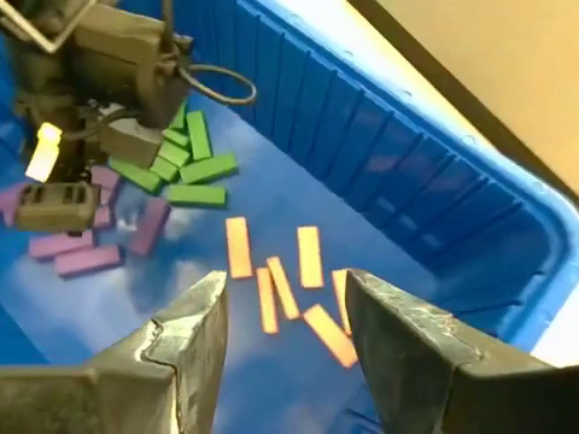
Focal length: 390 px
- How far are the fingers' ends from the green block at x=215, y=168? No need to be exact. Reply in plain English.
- Distance from the fingertips to the green block at x=215, y=168: 42 centimetres.
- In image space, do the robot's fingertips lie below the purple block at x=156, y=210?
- Yes.
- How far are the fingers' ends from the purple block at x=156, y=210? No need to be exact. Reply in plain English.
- Distance from the fingertips to the purple block at x=156, y=210: 42 centimetres.
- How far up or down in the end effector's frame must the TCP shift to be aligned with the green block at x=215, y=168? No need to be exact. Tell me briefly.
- Go 6 centimetres down.
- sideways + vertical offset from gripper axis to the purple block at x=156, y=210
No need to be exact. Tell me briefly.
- Move 14 centimetres left and 11 centimetres down.
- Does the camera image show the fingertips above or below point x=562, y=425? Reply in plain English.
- In the camera image, the fingertips are above point x=562, y=425.
